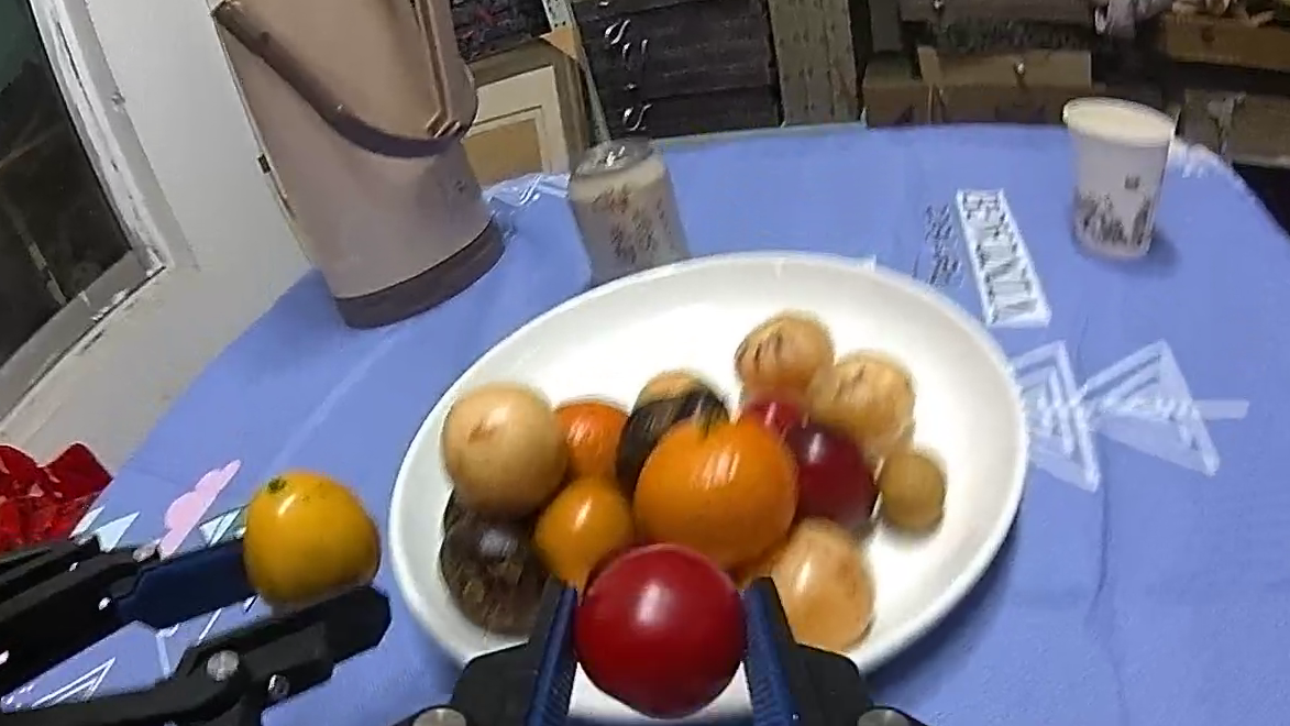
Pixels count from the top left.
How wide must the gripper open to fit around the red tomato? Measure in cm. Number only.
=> 2.8
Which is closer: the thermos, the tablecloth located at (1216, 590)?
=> tablecloth
